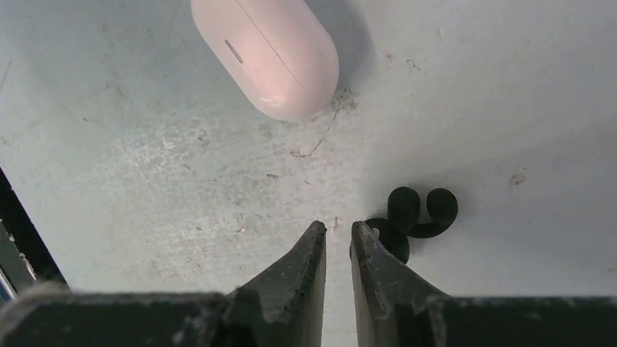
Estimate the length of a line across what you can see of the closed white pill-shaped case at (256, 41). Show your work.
Actual size ≈ 3.8 cm
Opposite edges: (224, 66), (307, 4)
Size in the image = √((307 − 224)² + (66 − 4)²) = 104 px
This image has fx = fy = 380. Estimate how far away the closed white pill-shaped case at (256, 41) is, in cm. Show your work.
Distance from the camera = focal length × actual size ÷ size in the image = 380 × 3.8 ÷ 104 = 13.9 cm
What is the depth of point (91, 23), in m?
0.186
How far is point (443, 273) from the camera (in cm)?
16.1
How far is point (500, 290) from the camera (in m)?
0.153
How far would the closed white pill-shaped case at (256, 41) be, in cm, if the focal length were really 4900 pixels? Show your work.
Distance from the camera = focal length × actual size ÷ size in the image = 4900 × 3.8 ÷ 104 = 179.0 cm
